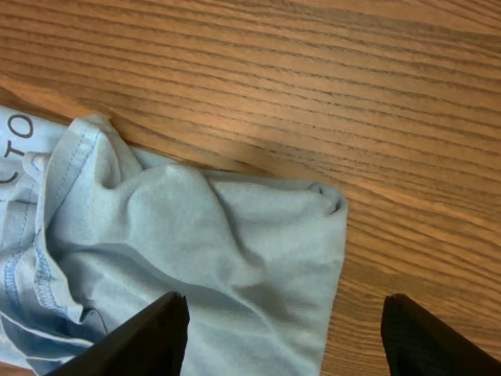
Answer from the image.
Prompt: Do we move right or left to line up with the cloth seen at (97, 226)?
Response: Left

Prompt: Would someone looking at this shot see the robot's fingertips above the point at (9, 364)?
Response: Yes

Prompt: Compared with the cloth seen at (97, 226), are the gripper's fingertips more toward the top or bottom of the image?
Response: Bottom

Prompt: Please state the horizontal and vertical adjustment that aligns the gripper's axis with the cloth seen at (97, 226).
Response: 3.8 in left, 0.8 in down

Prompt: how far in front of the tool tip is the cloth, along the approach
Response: 3.1 in

